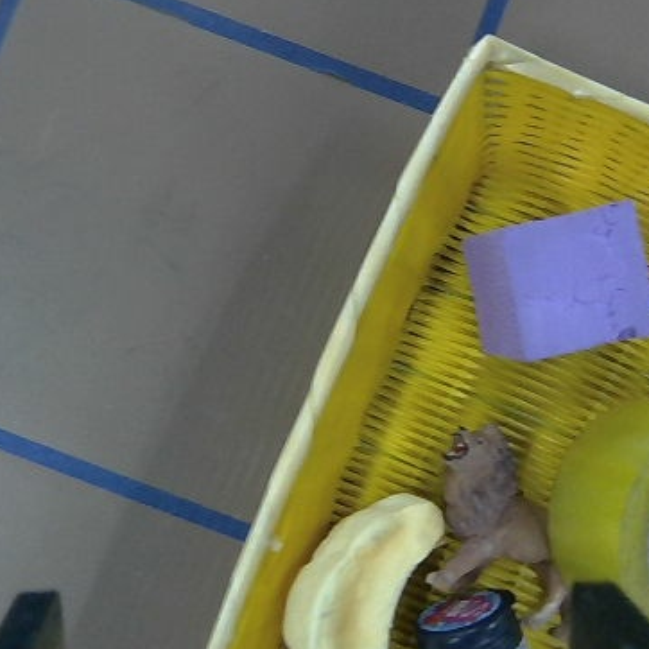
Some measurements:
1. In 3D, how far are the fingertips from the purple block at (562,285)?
23.6 centimetres, roughly.
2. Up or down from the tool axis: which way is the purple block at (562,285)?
Go up.
